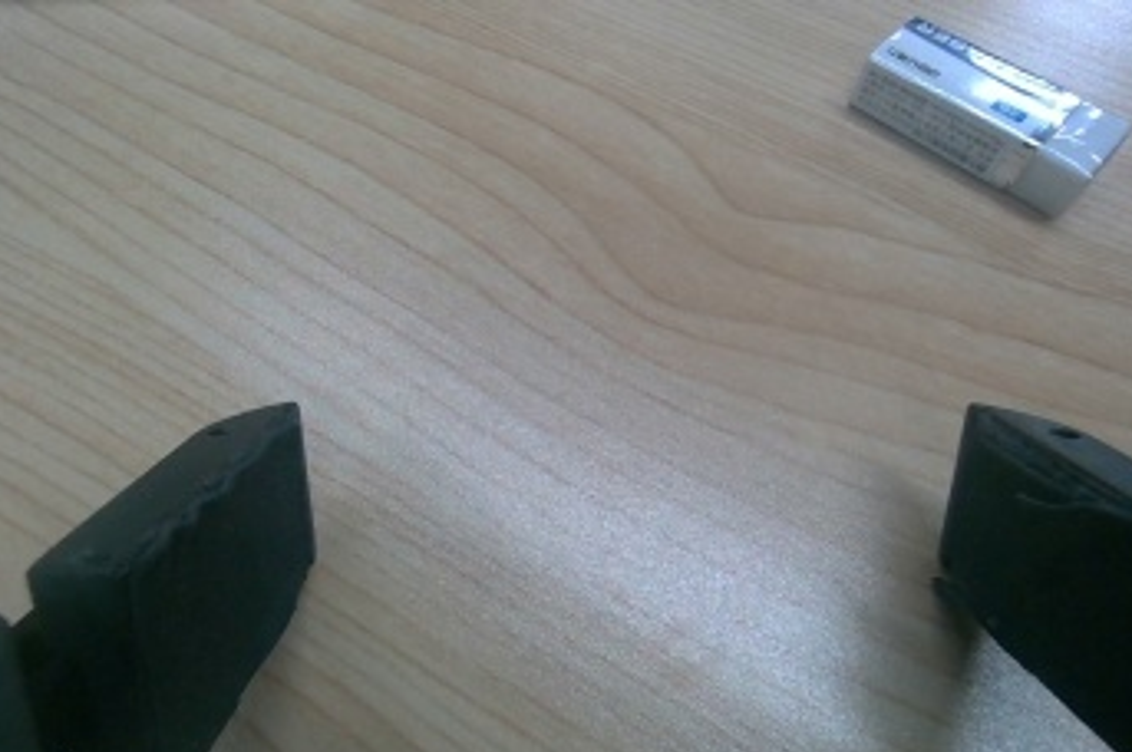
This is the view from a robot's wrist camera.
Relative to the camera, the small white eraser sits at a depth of 12.4 cm.
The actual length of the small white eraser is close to 4.3 cm.
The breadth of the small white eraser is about 2.0 cm.
